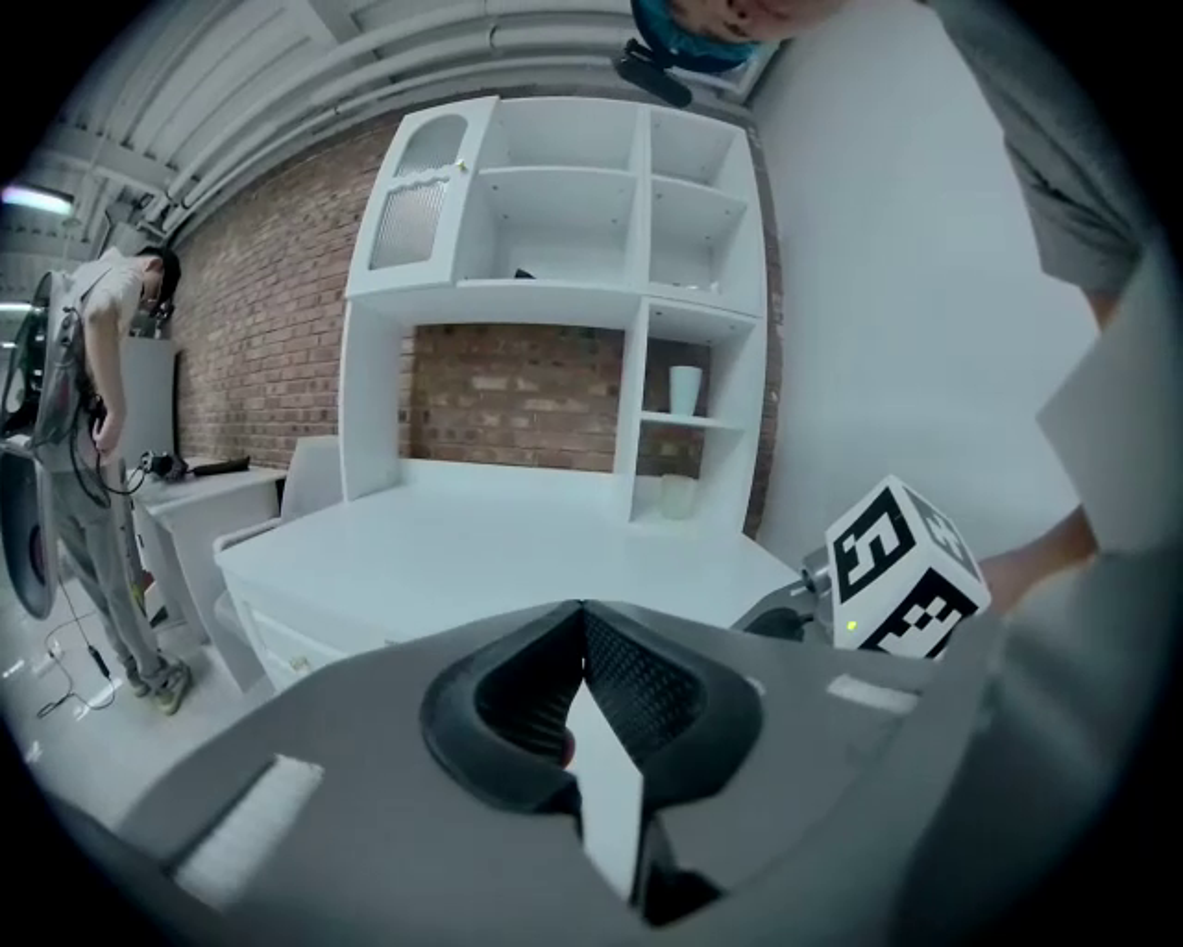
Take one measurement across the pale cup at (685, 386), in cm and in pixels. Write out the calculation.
True span ≈ 11.9 cm
Edge pixels: (685, 367), (685, 415)
Span in the image = 415 - 367 = 48 px
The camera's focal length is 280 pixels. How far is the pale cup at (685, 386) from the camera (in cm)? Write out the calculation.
Depth = focal length · true span / span in the image = 280 · 11.9 / 48 = 69.4 cm
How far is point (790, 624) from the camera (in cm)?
16.6
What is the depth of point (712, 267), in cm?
73.4
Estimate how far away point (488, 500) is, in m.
0.738
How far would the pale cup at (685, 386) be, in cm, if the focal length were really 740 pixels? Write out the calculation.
Depth = focal length · true span / span in the image = 740 · 11.9 / 48 = 183.5 cm
